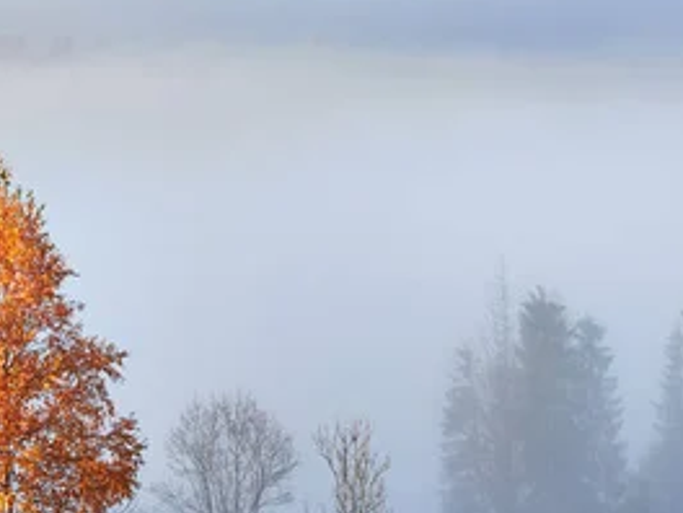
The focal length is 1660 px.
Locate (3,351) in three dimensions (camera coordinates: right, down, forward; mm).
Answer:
(-9110, 2540, 45079)

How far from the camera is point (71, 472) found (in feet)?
152

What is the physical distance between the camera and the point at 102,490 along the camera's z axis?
46.8 m

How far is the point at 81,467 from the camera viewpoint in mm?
46123

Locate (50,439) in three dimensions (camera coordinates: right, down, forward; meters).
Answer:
(-7.96, 4.98, 45.79)

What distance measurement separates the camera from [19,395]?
45215 mm

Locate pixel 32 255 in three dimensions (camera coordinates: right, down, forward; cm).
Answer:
(-850, -4, 4582)

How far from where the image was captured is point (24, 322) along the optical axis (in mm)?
45294

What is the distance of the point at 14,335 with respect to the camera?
45122 mm

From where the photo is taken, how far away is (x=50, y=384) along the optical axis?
4563cm

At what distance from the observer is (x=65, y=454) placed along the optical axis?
4580 cm

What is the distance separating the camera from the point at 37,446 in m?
45.1
